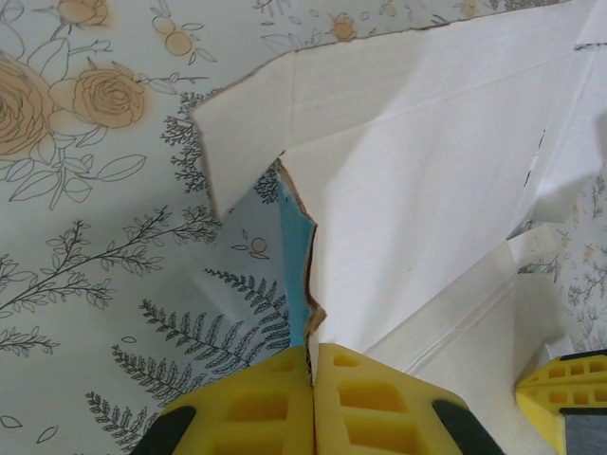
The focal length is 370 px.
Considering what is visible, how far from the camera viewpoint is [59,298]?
0.14m

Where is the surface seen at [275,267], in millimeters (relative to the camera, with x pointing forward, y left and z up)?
(181, 15, -19)

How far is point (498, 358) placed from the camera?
0.25m

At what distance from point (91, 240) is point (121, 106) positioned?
5.8 centimetres

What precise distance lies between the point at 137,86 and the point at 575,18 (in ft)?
0.67

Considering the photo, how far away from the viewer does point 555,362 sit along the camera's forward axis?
25.1 cm

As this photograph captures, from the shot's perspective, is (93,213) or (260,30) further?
(260,30)

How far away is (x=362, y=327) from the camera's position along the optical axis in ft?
0.57

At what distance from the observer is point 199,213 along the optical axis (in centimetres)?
16.6

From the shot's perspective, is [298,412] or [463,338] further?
[463,338]

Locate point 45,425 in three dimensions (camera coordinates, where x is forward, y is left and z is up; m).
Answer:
(0.129, 0.092, -0.070)

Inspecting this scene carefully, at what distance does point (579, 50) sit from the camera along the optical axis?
19.1cm

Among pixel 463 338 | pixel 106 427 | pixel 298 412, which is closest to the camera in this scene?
pixel 298 412

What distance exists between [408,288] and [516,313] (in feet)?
0.43

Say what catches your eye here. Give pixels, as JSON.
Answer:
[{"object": "turquoise underside", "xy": [294, 256]}, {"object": "paper box", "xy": [427, 189]}]

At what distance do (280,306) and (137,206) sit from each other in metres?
0.08

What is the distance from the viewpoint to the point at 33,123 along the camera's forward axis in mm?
140

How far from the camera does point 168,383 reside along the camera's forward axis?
150mm
